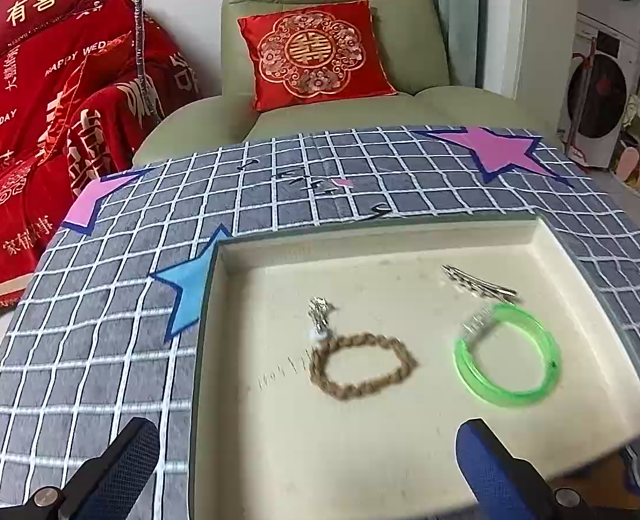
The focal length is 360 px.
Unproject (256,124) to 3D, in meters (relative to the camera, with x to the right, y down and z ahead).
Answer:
(-0.161, -0.360, 0.884)

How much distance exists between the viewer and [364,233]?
0.932 feet

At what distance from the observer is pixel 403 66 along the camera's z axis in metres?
1.037

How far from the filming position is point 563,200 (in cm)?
37.5

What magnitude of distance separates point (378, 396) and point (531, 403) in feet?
0.342

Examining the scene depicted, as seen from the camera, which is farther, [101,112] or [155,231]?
[101,112]

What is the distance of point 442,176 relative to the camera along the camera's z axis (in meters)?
0.400

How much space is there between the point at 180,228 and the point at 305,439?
258mm

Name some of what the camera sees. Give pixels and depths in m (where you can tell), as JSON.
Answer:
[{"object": "white bead", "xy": [319, 335], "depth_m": 0.237}, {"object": "thin shiny silver hair clip", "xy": [477, 281], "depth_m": 0.269}, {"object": "brown twisted rope bracelet", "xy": [362, 366]}, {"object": "shallow cream square tray", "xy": [361, 478], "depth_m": 0.167}]

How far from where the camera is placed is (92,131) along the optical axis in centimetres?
74.5

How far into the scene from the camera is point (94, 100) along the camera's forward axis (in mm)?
727

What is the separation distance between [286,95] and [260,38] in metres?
0.233

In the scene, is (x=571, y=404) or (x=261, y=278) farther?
(x=261, y=278)

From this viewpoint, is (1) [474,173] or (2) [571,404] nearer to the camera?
(2) [571,404]

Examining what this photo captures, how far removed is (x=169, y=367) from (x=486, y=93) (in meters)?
0.993

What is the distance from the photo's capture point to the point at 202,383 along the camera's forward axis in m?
0.190

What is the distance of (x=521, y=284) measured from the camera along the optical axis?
0.268 meters

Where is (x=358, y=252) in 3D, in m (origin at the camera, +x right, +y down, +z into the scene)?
(0.032, -0.007, 0.294)
